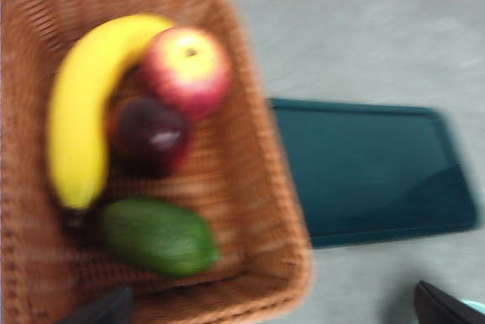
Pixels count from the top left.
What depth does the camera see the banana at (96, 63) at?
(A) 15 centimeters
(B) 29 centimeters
(B)
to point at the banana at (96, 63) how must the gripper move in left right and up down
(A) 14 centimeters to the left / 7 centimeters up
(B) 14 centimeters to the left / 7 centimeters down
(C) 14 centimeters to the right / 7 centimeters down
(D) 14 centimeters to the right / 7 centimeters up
(A)
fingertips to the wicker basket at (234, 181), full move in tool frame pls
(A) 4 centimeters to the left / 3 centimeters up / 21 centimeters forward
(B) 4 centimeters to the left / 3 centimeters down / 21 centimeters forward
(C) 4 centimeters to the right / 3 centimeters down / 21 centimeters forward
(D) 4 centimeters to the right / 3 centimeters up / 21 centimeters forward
(B)
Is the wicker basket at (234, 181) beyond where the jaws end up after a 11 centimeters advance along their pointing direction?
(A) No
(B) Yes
(B)
